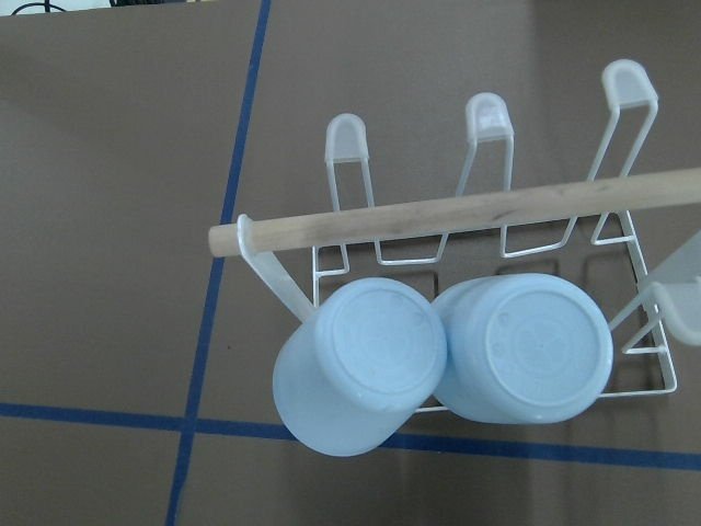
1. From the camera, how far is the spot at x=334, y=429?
22.7 cm or so.
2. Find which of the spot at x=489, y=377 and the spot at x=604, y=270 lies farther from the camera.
That's the spot at x=604, y=270.
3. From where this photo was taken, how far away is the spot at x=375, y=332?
Roughly 20.4 cm from the viewpoint.
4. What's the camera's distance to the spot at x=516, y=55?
About 42.8 cm.
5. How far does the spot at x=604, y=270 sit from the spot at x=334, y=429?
Straight line: 23.7 cm.
